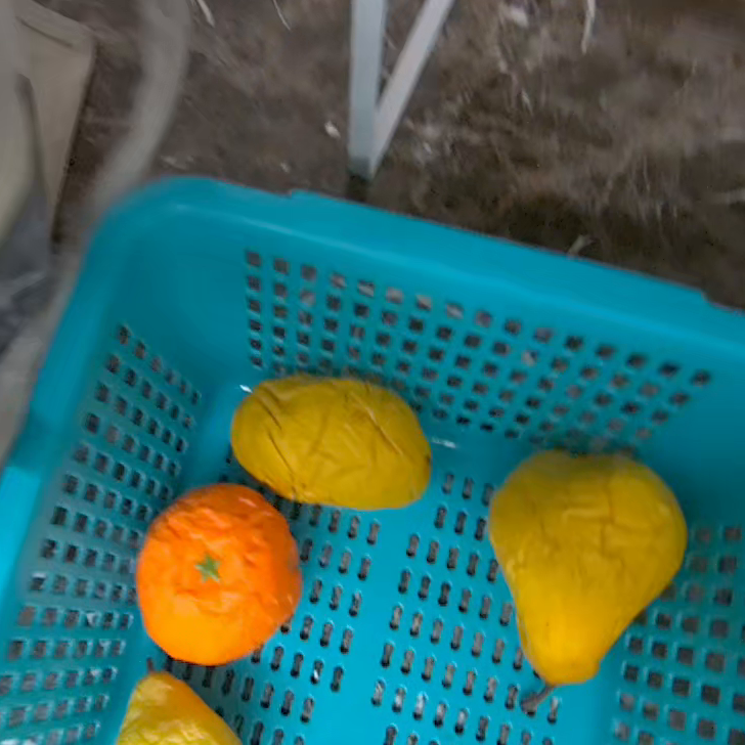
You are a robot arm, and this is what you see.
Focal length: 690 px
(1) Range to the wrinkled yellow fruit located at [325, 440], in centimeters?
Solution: Depth: 26.5 centimetres.
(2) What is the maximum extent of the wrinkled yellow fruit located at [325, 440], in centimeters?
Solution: Around 8.1 centimetres long.
